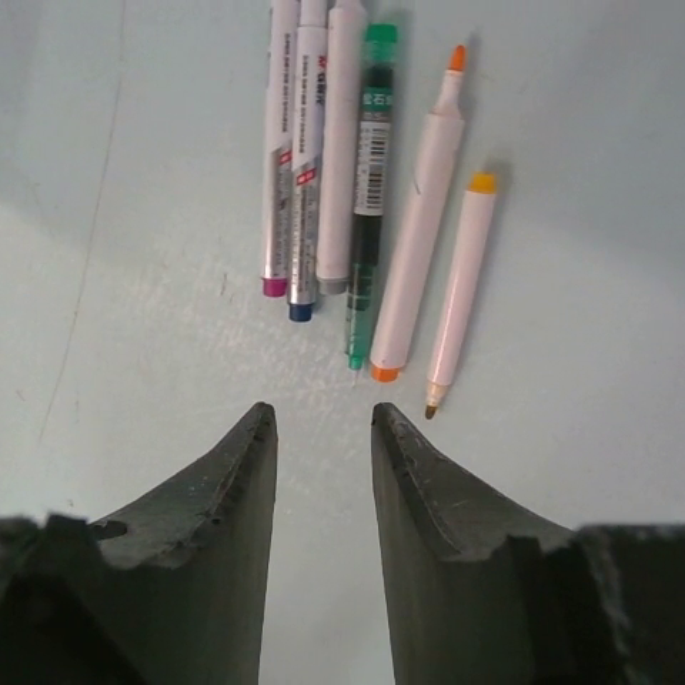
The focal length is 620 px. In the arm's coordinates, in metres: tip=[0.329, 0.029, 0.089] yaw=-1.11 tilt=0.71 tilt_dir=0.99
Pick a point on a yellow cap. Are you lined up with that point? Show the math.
Yellow cap: at (481, 184)
Spot straight below the gripper: (408, 337)
Error right in the picture ≈ 0.022 m
Error up in the picture ≈ 0.053 m
Picture right, in the arm's axes = (cos(yaw), sin(yaw)) = (cos(-1.11), sin(-1.11)) = (0.445, -0.896)
Picture up, in the arm's axes = (-sin(yaw), cos(yaw)) = (0.896, 0.445)
Move = error right × picture right + error up × picture up = 0.022 × (0.445, -0.896) + 0.053 × (0.896, 0.445) = (0.057, 0.004) m
Goal = tip + move = (0.329, 0.029) + (0.057, 0.004) = (0.386, 0.033) m
Distance to move = √(0.057² + 0.004²) = 0.057 m
Lined up (within 0.02 m)? 0.057 ≥ 0.02, so no
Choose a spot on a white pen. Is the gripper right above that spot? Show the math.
White pen: at (427, 189)
Spot straight below the gripper: (408, 337)
Error right in the picture ≈ 0.006 m
Error up in the picture ≈ 0.052 m
Picture right, in the arm's axes = (cos(yaw), sin(yaw)) = (cos(-1.11), sin(-1.11)) = (0.445, -0.896)
Picture up, in the arm's axes = (-sin(yaw), cos(yaw)) = (0.896, 0.445)
Move = error right × picture right + error up × picture up = 0.006 × (0.445, -0.896) + 0.052 × (0.896, 0.445) = (0.049, 0.018) m
Goal = tip + move = (0.329, 0.029) + (0.049, 0.018) = (0.378, 0.047) m
Distance to move = √(0.049² + 0.018²) = 0.052 m
Lined up (within 0.02 m)? 0.052 ≥ 0.02, so no
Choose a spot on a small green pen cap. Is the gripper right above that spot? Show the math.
Small green pen cap: at (380, 32)
Spot straight below the gripper: (408, 337)
Error right in the picture ≈ -0.011 m
Error up in the picture ≈ 0.098 m
Picture right, in the arm's axes = (cos(yaw), sin(yaw)) = (cos(-1.11), sin(-1.11)) = (0.445, -0.896)
Picture up, in the arm's axes = (-sin(yaw), cos(yaw)) = (0.896, 0.445)
Move = error right × picture right + error up × picture up = -0.011 × (0.445, -0.896) + 0.098 × (0.896, 0.445) = (0.083, 0.053) m
Goal = tip + move = (0.329, 0.029) + (0.083, 0.053) = (0.412, 0.082) m
Distance to move = √(0.083² + 0.053²) = 0.098 m
Lined up (within 0.02 m)? 0.098 ≥ 0.02, so no
